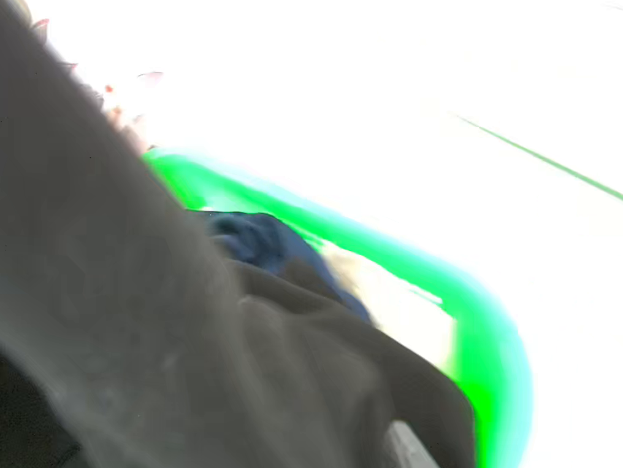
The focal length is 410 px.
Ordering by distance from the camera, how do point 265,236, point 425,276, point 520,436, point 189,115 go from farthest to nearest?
point 189,115, point 265,236, point 425,276, point 520,436

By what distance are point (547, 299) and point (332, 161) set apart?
0.736ft

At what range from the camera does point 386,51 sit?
1.526 ft

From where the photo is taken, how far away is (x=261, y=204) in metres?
0.33

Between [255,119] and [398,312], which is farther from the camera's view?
[255,119]

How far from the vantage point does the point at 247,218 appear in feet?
1.03

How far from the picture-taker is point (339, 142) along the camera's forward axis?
438 mm

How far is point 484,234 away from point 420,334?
0.14 metres

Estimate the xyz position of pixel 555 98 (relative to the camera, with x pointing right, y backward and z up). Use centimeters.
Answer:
(21.4, -37.2, 11.3)

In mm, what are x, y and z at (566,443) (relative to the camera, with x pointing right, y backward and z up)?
(149, -257, -114)

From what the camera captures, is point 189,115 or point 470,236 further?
point 189,115

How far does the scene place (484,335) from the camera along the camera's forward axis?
8.45 inches

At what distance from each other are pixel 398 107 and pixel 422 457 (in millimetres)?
392

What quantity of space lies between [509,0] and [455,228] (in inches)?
10.88

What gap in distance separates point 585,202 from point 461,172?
93 mm

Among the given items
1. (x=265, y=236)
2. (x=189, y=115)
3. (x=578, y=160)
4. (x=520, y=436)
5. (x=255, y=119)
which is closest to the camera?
(x=520, y=436)

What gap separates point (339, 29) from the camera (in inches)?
21.38

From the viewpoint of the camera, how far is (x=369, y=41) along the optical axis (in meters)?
0.45

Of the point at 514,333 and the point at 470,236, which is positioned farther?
the point at 470,236

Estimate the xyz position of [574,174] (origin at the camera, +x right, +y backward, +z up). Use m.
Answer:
(0.204, -0.331, 0.044)

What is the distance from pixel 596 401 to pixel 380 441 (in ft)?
0.79

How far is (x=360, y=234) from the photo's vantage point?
26.6cm

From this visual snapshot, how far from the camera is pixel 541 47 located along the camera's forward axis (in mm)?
406
